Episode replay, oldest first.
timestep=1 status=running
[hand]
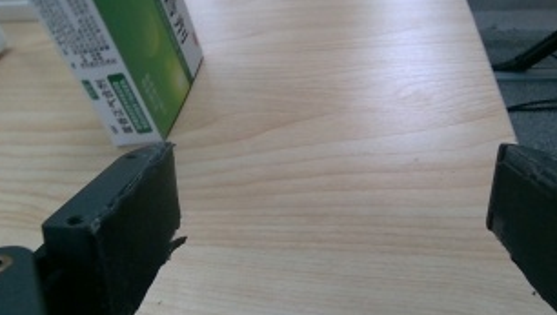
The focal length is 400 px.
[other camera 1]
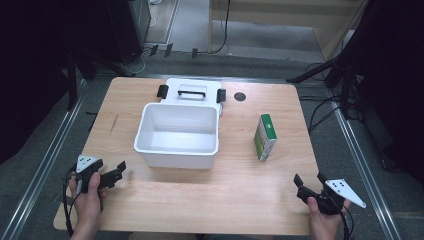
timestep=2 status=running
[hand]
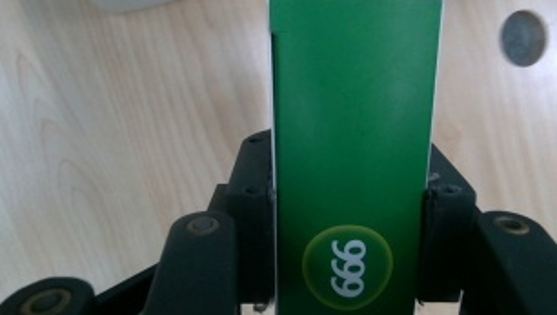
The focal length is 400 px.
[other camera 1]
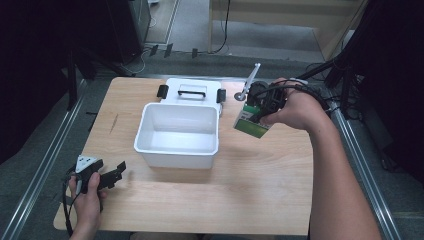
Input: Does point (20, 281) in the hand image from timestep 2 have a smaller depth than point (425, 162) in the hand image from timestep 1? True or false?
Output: False.
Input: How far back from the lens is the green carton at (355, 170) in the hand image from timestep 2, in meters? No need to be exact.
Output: 0.08 m.
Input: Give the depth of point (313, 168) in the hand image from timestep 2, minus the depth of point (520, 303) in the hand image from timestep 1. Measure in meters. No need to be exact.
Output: -0.05 m.
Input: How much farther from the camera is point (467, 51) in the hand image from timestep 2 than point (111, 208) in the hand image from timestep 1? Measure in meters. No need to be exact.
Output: 0.25 m.
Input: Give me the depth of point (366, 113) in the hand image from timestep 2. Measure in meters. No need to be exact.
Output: 0.07 m.
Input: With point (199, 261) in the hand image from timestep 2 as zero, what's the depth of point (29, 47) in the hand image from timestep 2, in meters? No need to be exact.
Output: 0.21 m.
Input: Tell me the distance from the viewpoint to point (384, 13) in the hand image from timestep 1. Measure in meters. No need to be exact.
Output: 0.28 m.
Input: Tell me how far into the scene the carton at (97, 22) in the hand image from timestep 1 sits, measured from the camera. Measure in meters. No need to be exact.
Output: 0.17 m.
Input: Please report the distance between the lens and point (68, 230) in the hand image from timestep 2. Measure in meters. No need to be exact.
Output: 0.29 m.
